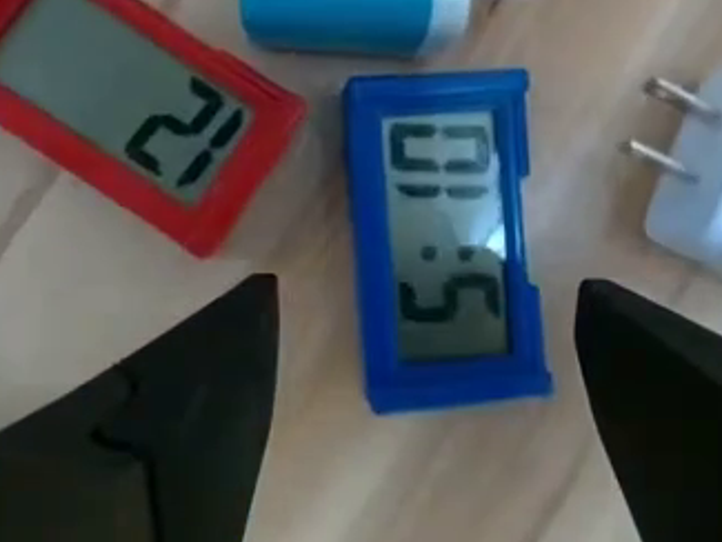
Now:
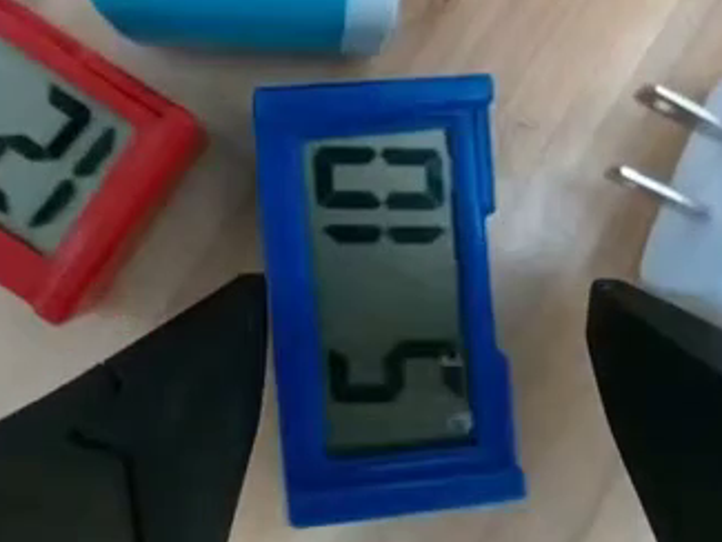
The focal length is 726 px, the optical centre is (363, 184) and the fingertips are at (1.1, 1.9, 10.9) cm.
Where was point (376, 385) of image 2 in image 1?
[436, 308]
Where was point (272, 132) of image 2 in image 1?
[360, 112]
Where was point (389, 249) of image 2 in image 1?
[447, 203]
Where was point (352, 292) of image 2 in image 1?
[417, 235]
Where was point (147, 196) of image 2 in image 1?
[267, 163]
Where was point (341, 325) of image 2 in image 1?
[409, 261]
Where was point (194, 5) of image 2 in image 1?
[313, 17]
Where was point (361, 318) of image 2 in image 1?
[424, 256]
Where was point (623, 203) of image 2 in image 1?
[631, 168]
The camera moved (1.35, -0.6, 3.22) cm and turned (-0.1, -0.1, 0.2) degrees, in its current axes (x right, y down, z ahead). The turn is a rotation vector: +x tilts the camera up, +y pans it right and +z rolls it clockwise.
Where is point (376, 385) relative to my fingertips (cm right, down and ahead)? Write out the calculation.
Same point in image 1: (436, 308)
Lens distortion: small
Corrected for the turn = (436, 308) rotated by (0.1, 0.1, -0.2) degrees = (438, 306)
Disparity in y = 306 - 385 = -79 px
Pixels from centre = 306 - 184 = 122 px
Depth = (focal length × move down - pixels from centre × move ahead) / disparity = (726 × (-0.6) - 122 × 3.22) / (-79) = (-435.6 - 392.84) / (-79) = -828.44 / (-79) = 10.5 cm
Right of the camera = (x - centre x) × depth / focal length = (376 - 363) × 10.5 / 726 = 0.2 cm
Down from the camera = (y - centre y) × depth / focal length = (385 - 184) × 10.5 / 726 = 2.9 cm
From the fingertips = (right, down, depth) - fingertips = (0.2, 2.9, 10.5) - (1.1, 1.9, 10.9) = (-0.9, 1.0, -0.4) cm
Would closing now pinch that exact spot? yes
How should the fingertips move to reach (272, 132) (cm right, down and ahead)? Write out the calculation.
Same point in image 1: (360, 112)
Lens distortion: small
Corrected for the turn = (360, 112) rotated by (0.1, 0.1, -0.2) degrees = (361, 111)
Disparity in x = 361 - 272 = 89 px
Pixels from centre = 361 - 363 = -2 px
Depth = (focal length × move right - pixels from centre × move ahead) / disparity = (726 × 1.35 - (-2) × 3.22) / 89 = (980.1 - (-6.44)) / 89 = 986.54 / 89 = 11.1 cm
Right of the camera = (x - centre x) × depth / focal length = (272 - 363) × 11.1 / 726 = -1.4 cm
Down from the camera = (y - centre y) × depth / focal length = (132 - 184) × 11.1 / 726 = -0.8 cm
From the fingertips = (right, down, depth) - fingertips = (-1.4, -0.8, 11.1) - (1.1, 1.9, 10.9) = (-2.5, -2.7, 0.2) cm
Would closing now pinch that exact spot? no
